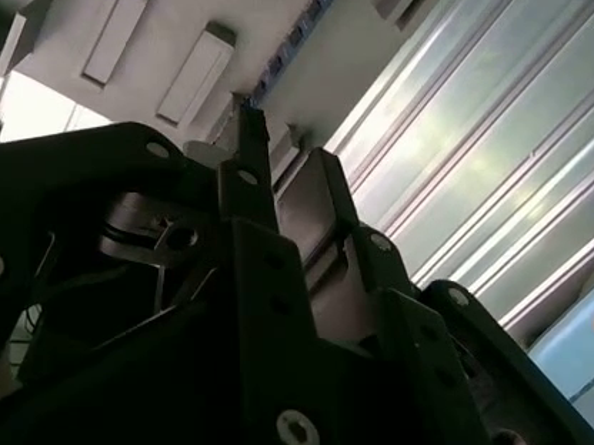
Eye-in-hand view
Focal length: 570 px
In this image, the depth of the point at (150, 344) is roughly 7.5 centimetres.
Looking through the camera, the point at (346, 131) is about 32.2 centimetres away.
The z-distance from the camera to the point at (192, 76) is 28.0 centimetres.
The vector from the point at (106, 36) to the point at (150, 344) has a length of 23.1 centimetres.
